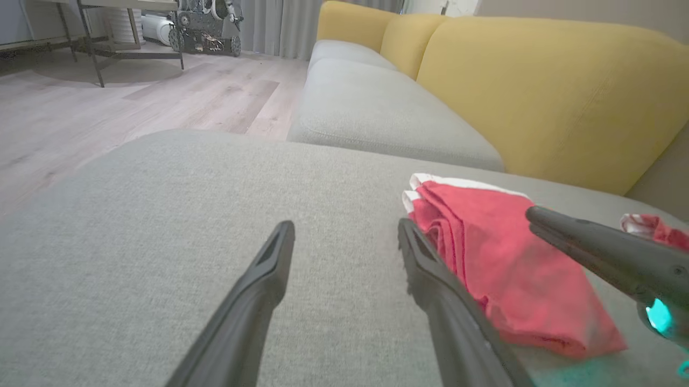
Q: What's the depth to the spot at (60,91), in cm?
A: 131.9 cm
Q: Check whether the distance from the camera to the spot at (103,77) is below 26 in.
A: No
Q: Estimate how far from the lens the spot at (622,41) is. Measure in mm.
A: 495 mm
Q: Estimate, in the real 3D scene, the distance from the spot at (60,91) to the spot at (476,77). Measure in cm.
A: 203.6 cm
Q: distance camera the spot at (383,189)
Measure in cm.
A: 33.9 cm
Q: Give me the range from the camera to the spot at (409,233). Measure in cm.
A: 9.6 cm
